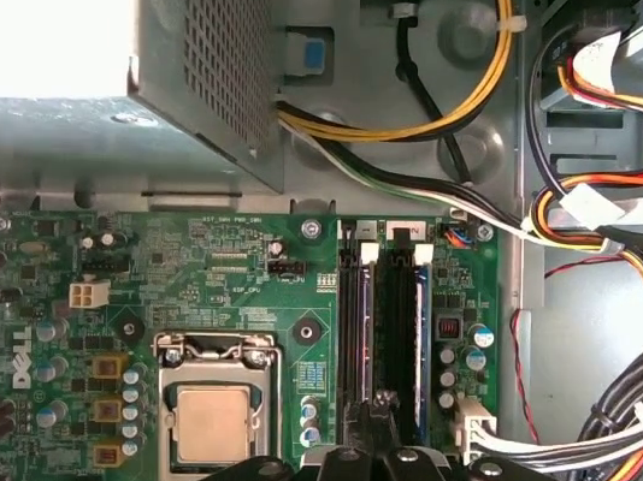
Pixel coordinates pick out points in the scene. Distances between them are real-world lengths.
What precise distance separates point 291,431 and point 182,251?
0.288 feet

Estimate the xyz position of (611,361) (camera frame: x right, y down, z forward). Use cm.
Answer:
(13.1, 5.5, 21.0)

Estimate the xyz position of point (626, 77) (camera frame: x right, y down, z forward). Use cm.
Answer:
(9.7, -5.2, 14.6)

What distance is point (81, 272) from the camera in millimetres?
204

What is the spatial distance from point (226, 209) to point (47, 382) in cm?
10.6

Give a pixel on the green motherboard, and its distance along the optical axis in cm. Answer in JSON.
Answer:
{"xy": [234, 279], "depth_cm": 20.2}

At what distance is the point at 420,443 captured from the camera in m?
0.17

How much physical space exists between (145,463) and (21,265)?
9.9 centimetres

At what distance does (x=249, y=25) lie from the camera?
0.435 feet

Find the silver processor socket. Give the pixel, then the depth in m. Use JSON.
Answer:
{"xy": [211, 423], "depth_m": 0.197}

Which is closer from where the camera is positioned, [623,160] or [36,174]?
[36,174]

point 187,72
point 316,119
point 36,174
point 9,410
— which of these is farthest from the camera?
point 9,410

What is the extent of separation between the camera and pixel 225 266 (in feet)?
0.66

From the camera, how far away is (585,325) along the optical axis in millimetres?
209

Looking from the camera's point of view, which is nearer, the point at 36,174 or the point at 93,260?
the point at 36,174

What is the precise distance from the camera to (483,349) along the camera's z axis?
194mm

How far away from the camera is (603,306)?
209mm

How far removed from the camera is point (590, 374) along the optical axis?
210 millimetres
